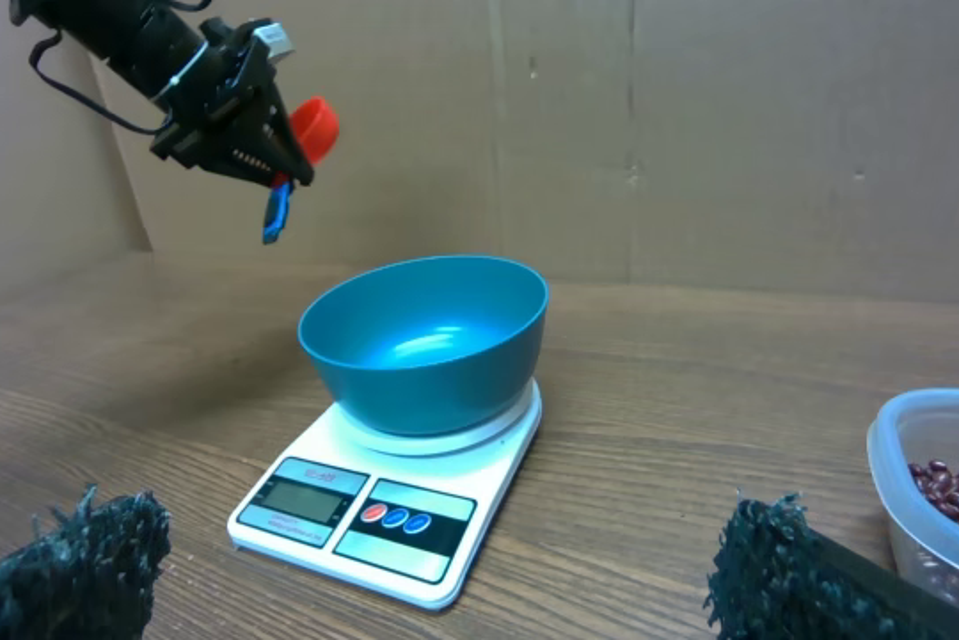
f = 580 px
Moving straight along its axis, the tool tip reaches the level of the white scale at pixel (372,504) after 19.3 centimeters.
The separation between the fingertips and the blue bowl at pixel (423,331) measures 37.4 centimeters.
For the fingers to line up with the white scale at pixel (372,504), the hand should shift 4.6 centimeters left.
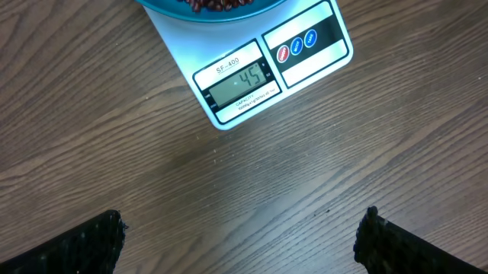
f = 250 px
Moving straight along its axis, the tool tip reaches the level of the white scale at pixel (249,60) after 16.7 centimeters.
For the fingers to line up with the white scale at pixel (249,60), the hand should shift 0.4 centimeters right.
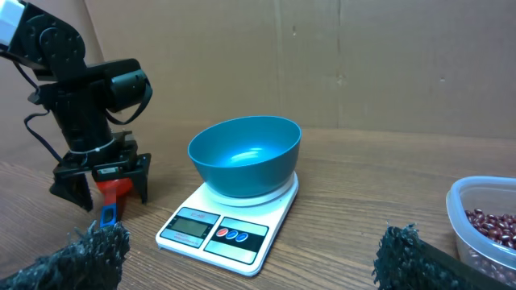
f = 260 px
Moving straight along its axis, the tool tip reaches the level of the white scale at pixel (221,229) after 19.2 centimeters.
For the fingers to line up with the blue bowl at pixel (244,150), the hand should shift 2.2 centimeters left.
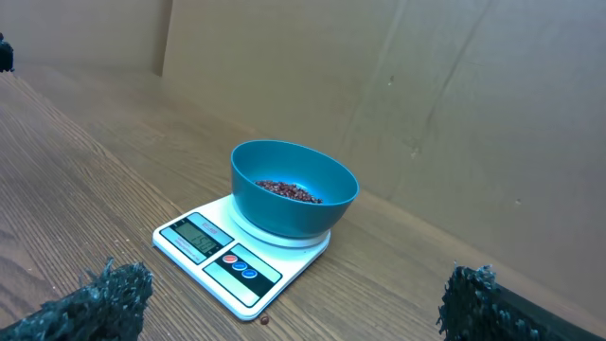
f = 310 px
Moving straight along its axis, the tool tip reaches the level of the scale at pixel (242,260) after 19.4 centimeters.
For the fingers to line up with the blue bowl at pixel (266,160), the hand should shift 5.3 centimeters left.
